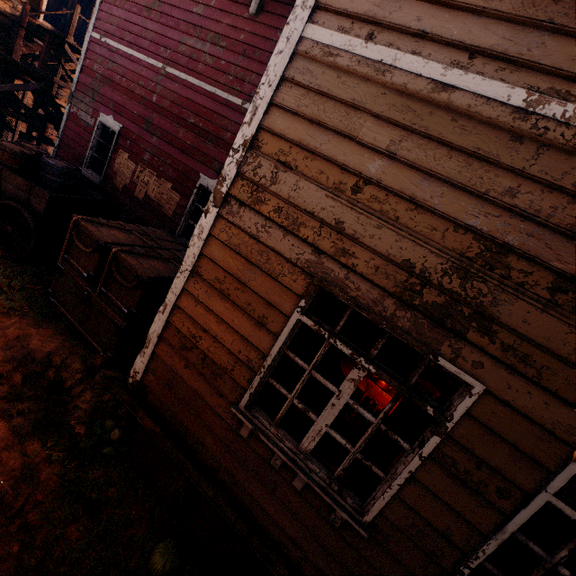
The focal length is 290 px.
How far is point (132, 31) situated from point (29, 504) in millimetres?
9633

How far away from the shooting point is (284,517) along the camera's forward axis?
8.66ft

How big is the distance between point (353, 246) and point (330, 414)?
143 cm

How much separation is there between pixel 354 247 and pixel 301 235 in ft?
1.50

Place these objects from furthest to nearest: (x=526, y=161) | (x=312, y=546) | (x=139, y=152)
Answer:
(x=139, y=152) → (x=312, y=546) → (x=526, y=161)

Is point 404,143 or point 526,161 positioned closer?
point 526,161

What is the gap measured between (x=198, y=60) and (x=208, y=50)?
0.99 feet

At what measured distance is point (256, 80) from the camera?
19.1ft

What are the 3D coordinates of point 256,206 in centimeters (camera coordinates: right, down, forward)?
(-29, -74, 262)

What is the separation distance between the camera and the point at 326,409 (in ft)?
8.11

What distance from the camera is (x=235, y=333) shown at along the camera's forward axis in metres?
2.79

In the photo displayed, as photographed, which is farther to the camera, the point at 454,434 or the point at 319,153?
the point at 319,153

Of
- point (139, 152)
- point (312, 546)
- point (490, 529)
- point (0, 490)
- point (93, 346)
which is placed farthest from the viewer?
point (139, 152)

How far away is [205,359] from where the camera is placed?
2949mm

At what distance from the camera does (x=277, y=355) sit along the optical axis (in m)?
2.60

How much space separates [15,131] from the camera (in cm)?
1175

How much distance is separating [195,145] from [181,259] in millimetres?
2792

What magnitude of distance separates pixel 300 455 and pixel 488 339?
5.87ft

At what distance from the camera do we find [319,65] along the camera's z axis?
235 cm

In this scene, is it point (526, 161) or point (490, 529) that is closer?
point (526, 161)

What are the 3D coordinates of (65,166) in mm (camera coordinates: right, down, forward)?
(-5021, -2729, 6492)

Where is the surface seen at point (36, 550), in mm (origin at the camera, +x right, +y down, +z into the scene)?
(-2264, 2361, 2592)

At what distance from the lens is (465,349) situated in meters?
2.00
